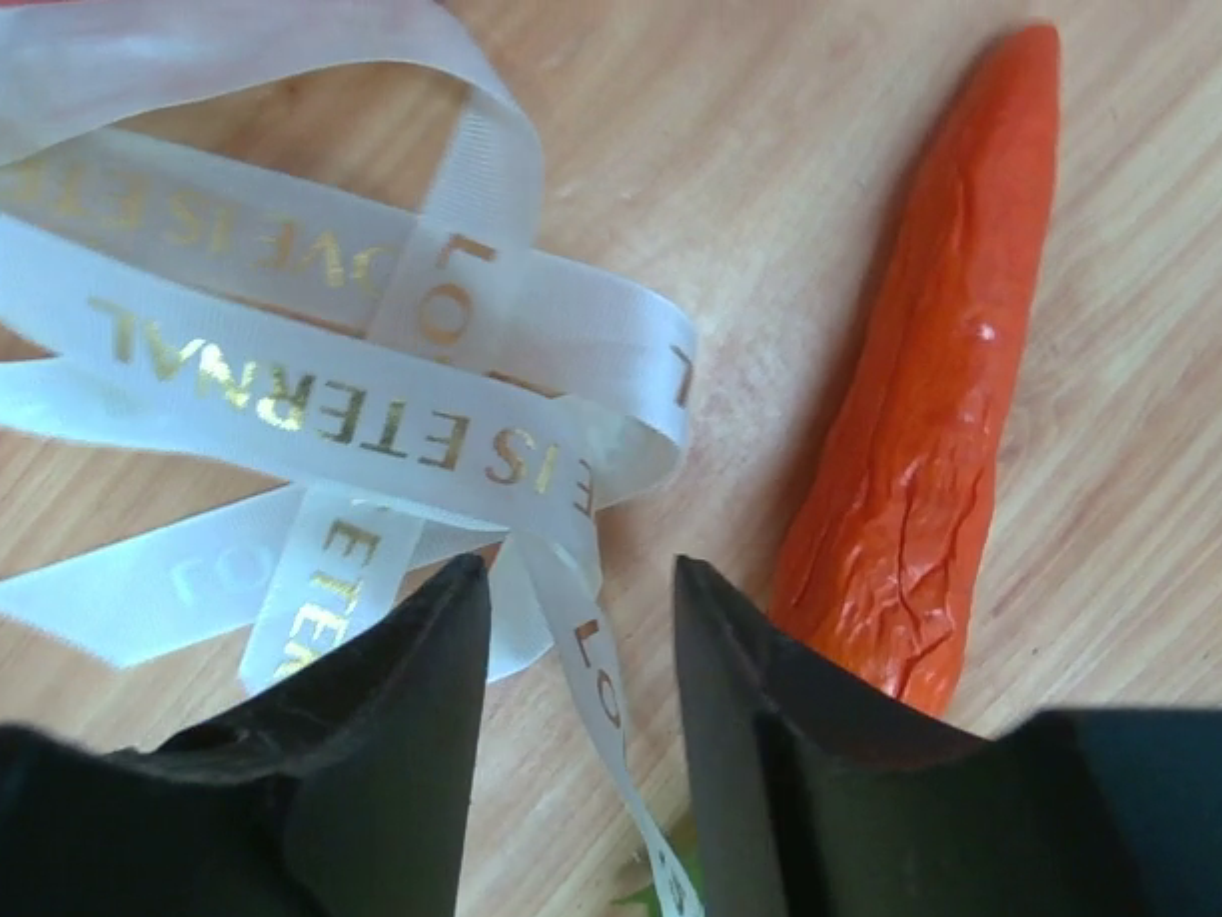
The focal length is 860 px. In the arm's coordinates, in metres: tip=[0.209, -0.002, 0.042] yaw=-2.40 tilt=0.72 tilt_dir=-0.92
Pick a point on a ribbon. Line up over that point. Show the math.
Ribbon: at (308, 334)
Going straight down, the gripper lands at: (547, 547)
Offset right in the image ≈ -0.041 m
Offset up in the image ≈ 0.043 m
Image right, in the arm's axes = (cos(yaw), sin(yaw)) = (cos(-2.40), sin(-2.40)) = (-0.737, -0.675)
Image up, in the arm's axes = (-sin(yaw), cos(yaw)) = (0.675, -0.737)
Move = offset right × image right + offset up × image up = -0.041 × (-0.737, -0.675) + 0.043 × (0.675, -0.737) = (0.059, -0.004) m
New position = tip + move = (0.209, -0.002) + (0.059, -0.004) = (0.268, -0.006) m
Distance to move = √(0.059² + (-0.004)²) = 0.059 m
Lined up before the move (within 0.02 m)? 0.059 ≥ 0.02, so no
